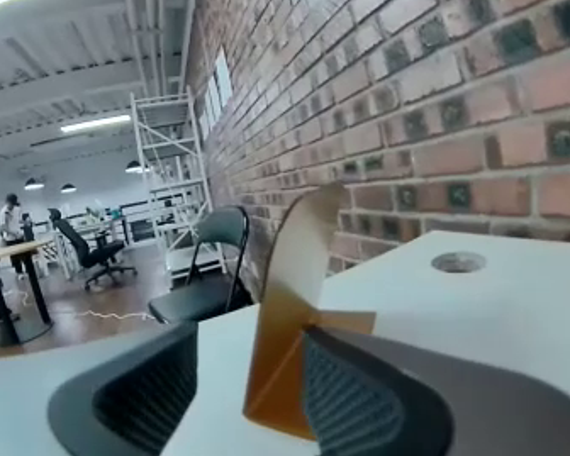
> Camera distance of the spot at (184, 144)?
2.60 m.
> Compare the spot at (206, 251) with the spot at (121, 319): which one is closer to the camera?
That would be the spot at (121, 319).
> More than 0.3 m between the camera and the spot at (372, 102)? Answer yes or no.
yes
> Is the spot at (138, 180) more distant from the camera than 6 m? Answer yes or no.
no
